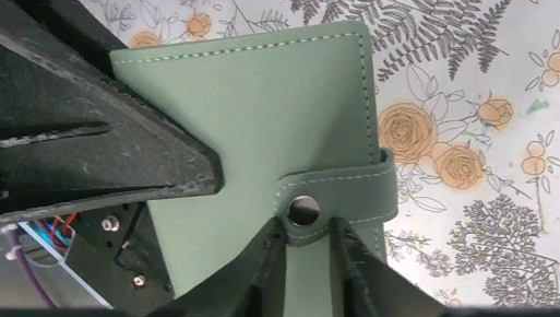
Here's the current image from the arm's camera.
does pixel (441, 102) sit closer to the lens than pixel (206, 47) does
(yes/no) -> no
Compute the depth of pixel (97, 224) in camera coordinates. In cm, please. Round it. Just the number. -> 42
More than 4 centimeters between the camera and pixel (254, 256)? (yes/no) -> yes
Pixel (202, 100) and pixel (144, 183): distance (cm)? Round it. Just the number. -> 3
